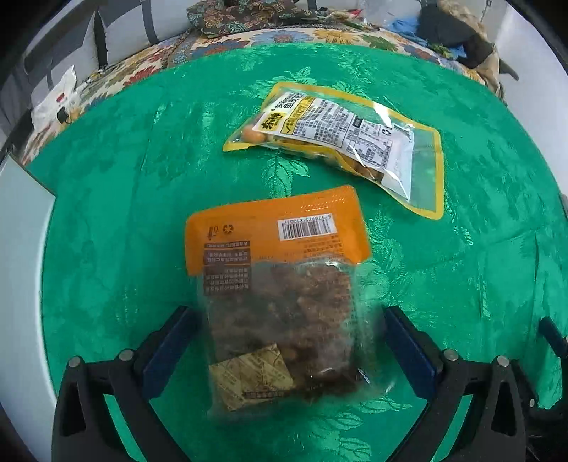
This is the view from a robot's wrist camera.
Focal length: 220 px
depth of the yellow-edged pouch @ [348, 141]
Give it in m. Digits only.
=> 0.116
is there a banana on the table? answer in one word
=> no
Estimate the camera's range to the point at [447, 233]. Give it in m. Digits only.
=> 0.122
Determine the distance from the point at [325, 75] to the orange-topped pouch @ [280, 295]. Give it in m. Digits only.
=> 0.226
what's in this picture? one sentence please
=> two packaged pouches lie on a green patterned tablecloth, with dark gripper fingers reaching in around the one with the orange top.
